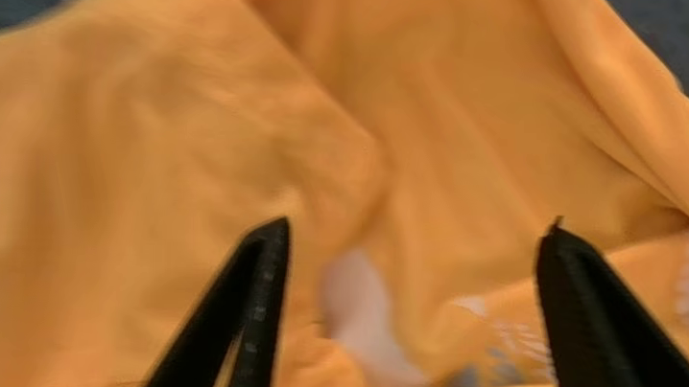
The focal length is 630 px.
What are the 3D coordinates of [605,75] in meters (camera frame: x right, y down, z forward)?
(0.073, -0.033, 0.176)

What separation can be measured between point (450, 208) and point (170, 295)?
0.278 feet

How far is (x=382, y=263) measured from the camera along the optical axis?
182mm

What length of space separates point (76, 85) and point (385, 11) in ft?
0.296

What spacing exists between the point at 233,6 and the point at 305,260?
7.1 cm

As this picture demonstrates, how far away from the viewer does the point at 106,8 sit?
16.9 centimetres

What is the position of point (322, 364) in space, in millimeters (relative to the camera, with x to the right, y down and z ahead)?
(-6, 48, 169)

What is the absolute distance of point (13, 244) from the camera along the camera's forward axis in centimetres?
16.9

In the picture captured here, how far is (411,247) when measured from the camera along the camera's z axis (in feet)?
0.599

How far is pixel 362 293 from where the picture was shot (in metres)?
0.179

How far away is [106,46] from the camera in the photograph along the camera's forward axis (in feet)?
0.550

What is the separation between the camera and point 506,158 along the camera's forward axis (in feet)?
0.630

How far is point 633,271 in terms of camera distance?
182 millimetres

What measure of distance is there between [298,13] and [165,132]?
5.4 cm

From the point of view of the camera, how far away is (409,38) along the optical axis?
0.640 feet

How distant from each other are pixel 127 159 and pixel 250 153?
0.034 metres

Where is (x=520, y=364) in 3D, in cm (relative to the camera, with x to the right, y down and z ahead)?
(5.0, 4.9, 17.1)

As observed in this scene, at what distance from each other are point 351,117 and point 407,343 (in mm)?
66
